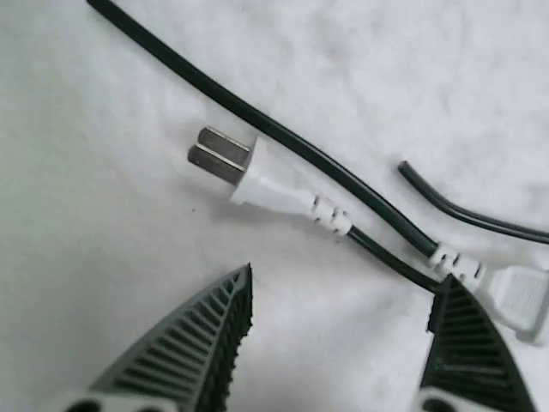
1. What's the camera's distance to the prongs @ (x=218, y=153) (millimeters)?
117
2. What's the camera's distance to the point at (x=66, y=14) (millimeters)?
122
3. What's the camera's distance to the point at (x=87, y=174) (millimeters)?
135
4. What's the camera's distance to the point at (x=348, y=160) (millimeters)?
123
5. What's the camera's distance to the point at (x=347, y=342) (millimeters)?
140
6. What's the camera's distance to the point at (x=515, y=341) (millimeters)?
132
